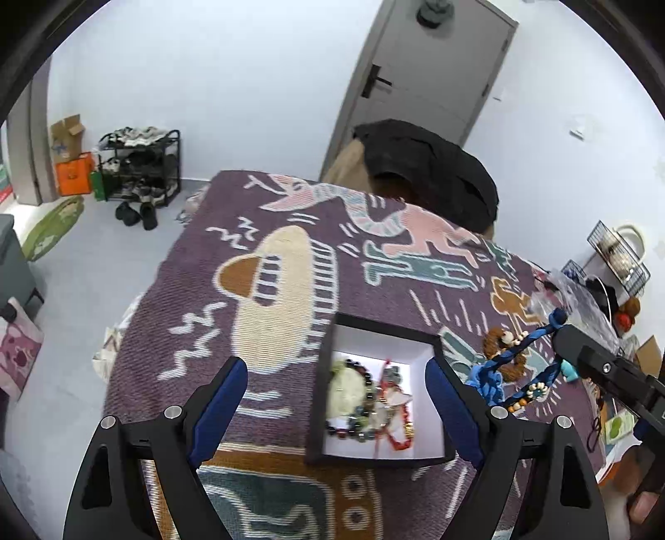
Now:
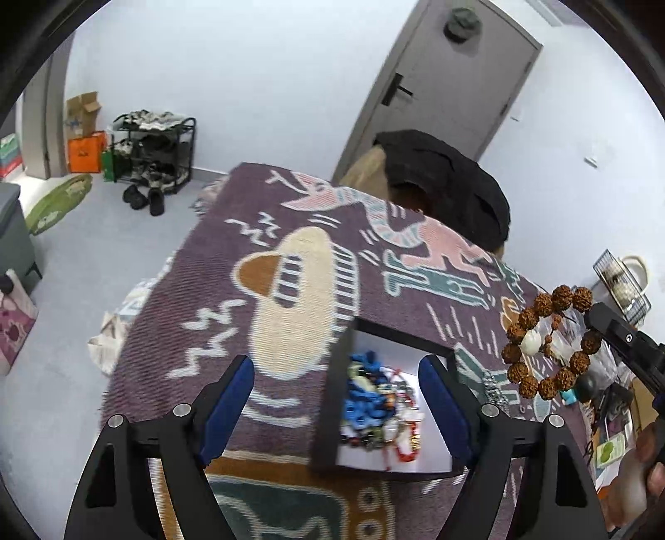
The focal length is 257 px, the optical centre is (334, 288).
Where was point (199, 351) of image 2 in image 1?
[186, 353]
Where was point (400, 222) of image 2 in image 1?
[381, 212]
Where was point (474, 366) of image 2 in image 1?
[462, 349]
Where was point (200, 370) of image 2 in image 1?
[187, 370]
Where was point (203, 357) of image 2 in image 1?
[190, 358]
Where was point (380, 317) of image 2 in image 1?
[360, 307]
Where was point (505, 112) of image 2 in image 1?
[487, 92]
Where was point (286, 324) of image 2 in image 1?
[266, 321]
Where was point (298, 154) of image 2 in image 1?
[283, 155]
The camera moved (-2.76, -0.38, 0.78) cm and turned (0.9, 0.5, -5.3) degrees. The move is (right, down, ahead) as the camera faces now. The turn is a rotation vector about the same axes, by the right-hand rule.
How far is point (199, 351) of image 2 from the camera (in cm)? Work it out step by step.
Match in image 1: (186, 353)
Lens distortion: too large to triangulate
Estimated depth ≈ 18.8 cm
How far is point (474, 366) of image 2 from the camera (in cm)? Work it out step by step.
Match in image 1: (462, 349)
Lens distortion: too large to triangulate
Estimated depth ≈ 29.4 cm
